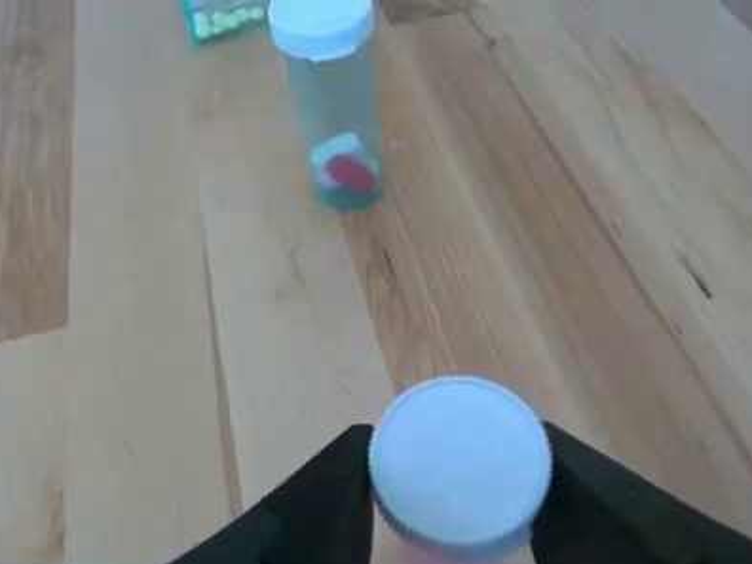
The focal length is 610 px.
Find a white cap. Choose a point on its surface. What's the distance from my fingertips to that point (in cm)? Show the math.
Where the fingertips would meet: pixel (448, 449), depth ~ 10.9 cm
White cap: pixel (319, 27), depth ~ 15.1 cm
Forward = object depth - fingertip depth = 15.1 - 10.9 = 4.2 cm
Right of the fingertips ~ -2.8 cm
Down from the fingertips ~ -9.7 cm
Straight-line distance = sqrt(forward**2 + right**2 + down**2) = sqrt(4.2**2 + (-2.8)**2 + (-9.7)**2) = 10.9 cm
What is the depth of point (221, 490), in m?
0.154
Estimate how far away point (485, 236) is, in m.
0.192
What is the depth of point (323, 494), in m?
0.075
